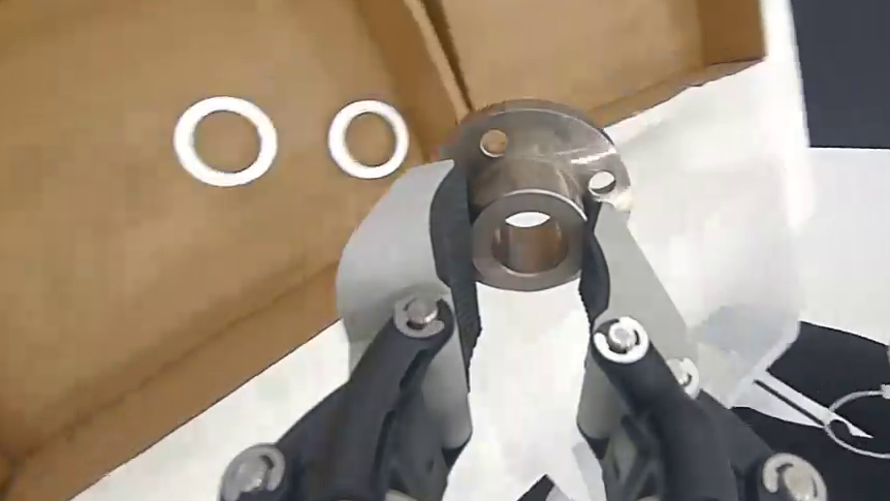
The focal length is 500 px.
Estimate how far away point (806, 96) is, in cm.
118.8
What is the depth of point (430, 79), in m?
0.294
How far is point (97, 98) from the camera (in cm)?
24.7
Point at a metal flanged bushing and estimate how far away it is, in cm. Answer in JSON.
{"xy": [531, 159], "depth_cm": 12.2}
